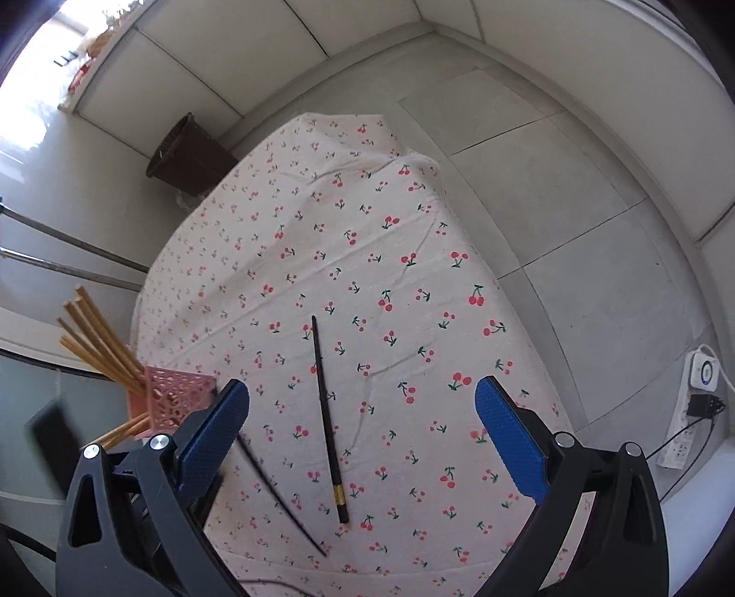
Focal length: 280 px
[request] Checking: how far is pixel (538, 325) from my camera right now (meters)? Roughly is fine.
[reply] 0.39 meters
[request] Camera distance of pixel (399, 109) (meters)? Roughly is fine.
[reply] 0.64 meters
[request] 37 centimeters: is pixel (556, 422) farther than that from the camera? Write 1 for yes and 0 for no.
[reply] 0
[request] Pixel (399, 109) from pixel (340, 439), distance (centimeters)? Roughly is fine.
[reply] 78 centimeters
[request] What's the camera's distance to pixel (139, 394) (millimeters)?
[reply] 245 millimeters
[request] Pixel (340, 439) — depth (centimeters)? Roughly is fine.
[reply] 22 centimeters
